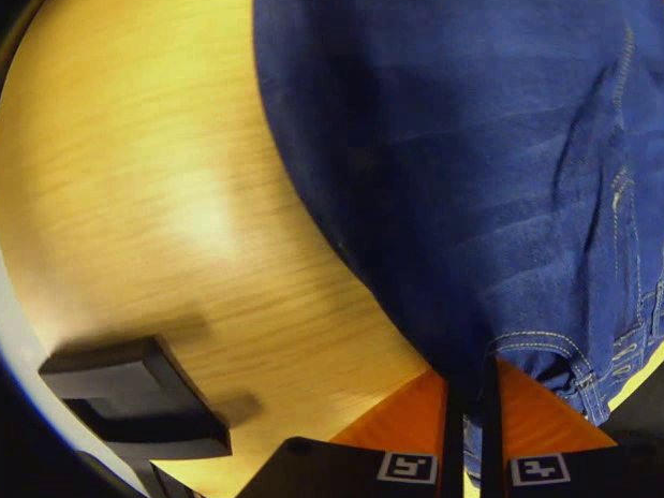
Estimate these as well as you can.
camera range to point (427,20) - 92 mm
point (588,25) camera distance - 98 mm
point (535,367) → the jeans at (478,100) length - 125 mm
